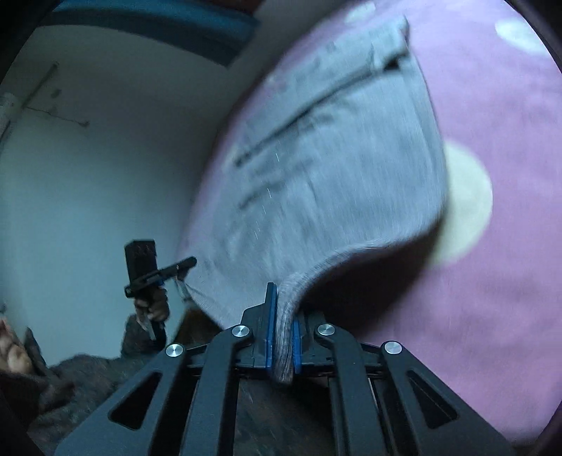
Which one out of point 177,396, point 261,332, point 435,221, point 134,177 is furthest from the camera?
point 134,177

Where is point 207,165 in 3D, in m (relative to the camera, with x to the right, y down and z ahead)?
(-0.392, -0.349, 1.022)

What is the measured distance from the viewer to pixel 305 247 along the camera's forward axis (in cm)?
18.9

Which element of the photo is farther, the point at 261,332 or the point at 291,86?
the point at 291,86

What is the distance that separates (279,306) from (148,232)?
1.086m

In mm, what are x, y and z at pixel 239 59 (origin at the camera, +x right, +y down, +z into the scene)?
(-205, -807, 742)

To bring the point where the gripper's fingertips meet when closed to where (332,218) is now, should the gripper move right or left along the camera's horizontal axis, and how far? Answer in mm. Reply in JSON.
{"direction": "right", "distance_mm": 40}

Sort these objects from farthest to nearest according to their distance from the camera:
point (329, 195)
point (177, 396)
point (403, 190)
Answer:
point (329, 195), point (403, 190), point (177, 396)

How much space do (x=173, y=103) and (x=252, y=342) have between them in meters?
1.462

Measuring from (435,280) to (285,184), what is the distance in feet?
0.661

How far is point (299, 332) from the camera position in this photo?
0.080 m

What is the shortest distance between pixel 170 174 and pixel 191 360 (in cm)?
119.1

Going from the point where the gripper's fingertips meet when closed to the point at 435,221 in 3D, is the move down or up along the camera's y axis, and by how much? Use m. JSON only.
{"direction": "up", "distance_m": 0.043}

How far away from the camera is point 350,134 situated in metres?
0.197

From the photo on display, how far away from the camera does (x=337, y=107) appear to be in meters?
0.237

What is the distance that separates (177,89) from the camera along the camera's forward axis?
942 mm

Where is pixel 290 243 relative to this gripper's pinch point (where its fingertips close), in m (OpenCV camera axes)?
(0.006, -0.026, 0.078)

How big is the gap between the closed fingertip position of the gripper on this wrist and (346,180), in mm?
110

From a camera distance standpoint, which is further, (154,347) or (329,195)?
(154,347)

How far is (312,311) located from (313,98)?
330mm

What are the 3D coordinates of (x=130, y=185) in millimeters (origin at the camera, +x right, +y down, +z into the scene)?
(-794, -249, 889)

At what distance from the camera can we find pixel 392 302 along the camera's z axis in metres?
0.123

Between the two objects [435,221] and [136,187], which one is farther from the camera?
[136,187]

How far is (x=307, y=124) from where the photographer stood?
0.929ft

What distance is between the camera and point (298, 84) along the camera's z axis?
0.388 meters

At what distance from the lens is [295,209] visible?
218 mm

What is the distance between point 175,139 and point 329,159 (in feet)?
3.911
